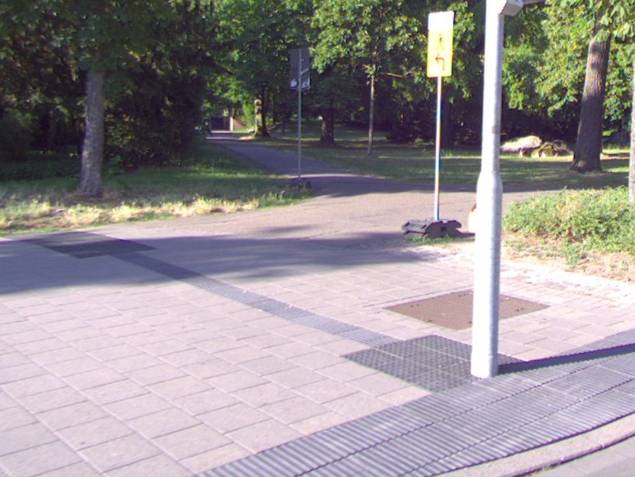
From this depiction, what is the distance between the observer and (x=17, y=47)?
22160 millimetres

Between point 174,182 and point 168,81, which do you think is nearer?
point 174,182

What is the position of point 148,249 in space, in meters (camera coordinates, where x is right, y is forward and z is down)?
(-1.86, 9.01, 0.10)

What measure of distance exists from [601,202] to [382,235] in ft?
9.35

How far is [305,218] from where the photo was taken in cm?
1147

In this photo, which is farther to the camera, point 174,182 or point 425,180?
point 425,180

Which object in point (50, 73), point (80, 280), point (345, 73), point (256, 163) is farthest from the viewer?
point (345, 73)

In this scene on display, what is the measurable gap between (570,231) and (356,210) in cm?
411

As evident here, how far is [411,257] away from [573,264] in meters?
1.80

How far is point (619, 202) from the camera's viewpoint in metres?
9.88

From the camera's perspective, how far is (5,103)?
62.8ft

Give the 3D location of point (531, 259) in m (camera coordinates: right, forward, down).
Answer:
(2.40, 8.45, 0.24)

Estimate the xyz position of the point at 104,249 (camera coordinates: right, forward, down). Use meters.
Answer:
(-2.33, 9.01, 0.10)

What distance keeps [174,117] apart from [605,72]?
12.3 m

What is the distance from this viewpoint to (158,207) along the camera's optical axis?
13.2 metres

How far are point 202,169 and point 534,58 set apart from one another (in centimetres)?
1892

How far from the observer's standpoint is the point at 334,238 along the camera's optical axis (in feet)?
32.5

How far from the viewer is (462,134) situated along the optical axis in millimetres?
51370

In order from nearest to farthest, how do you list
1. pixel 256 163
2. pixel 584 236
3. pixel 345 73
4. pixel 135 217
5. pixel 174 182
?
1. pixel 584 236
2. pixel 135 217
3. pixel 174 182
4. pixel 256 163
5. pixel 345 73

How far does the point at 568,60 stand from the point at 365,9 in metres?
9.03

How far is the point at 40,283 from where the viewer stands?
7397mm

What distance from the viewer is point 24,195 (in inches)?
557

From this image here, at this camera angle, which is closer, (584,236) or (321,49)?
(584,236)
